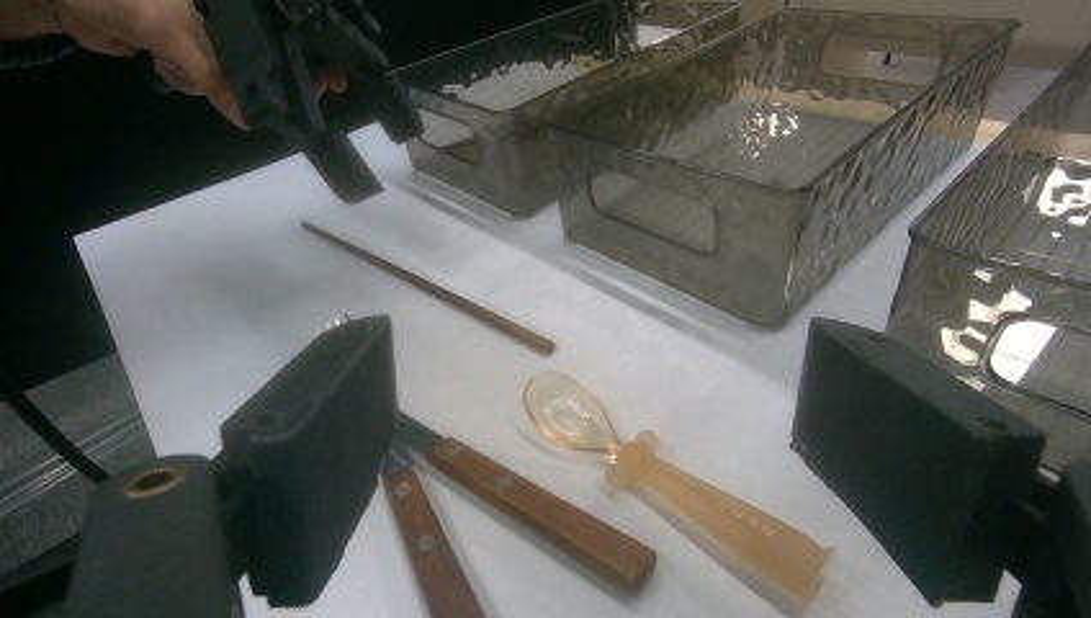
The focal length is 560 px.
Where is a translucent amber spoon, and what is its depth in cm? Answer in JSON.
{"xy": [762, 549], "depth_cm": 17.9}
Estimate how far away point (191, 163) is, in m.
1.094
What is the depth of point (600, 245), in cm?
33.4
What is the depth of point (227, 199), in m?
0.476
